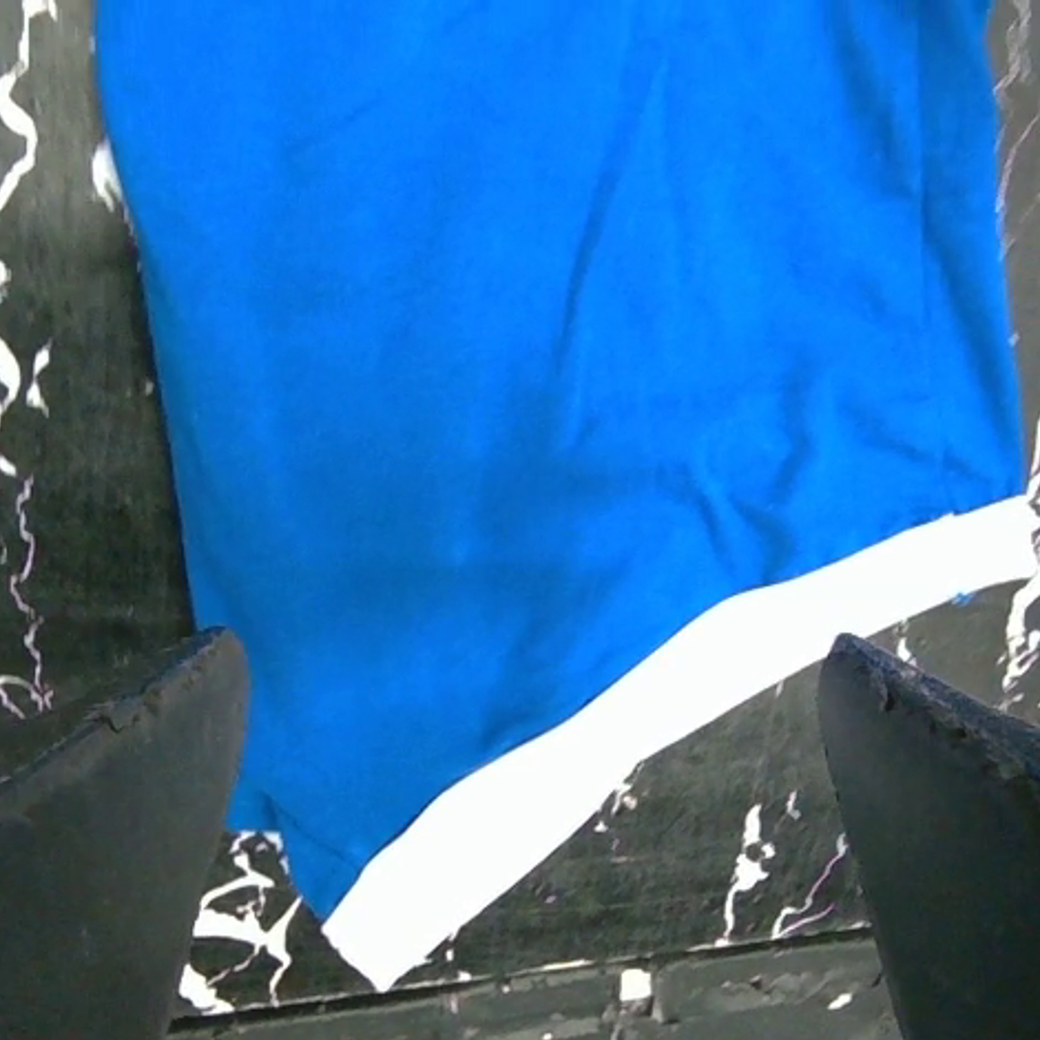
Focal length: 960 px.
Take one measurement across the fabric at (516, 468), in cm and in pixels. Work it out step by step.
Actual size ≈ 18.8 cm
Edge pixels: (177, 499), (1019, 423)
Size in pixels = √((1019 − 177)² + (499 − 423)²) = 845 px
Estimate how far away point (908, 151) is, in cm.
20.1
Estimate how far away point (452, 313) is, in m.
0.18
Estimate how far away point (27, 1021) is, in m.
0.09
